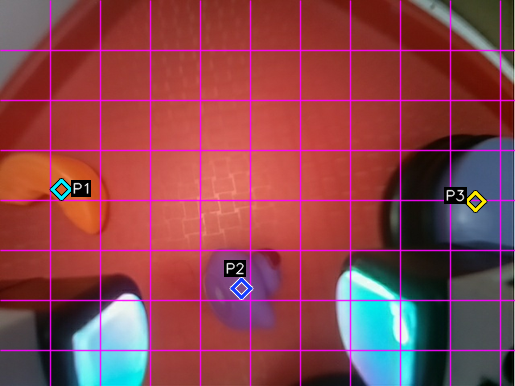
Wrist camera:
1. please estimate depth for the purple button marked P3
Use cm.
I'd estimate 9.0 cm.
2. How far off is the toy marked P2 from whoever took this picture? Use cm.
It's 9.5 cm away.
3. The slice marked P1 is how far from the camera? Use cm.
11.6 cm or so.
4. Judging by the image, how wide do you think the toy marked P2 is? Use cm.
Something like 2.9 cm.
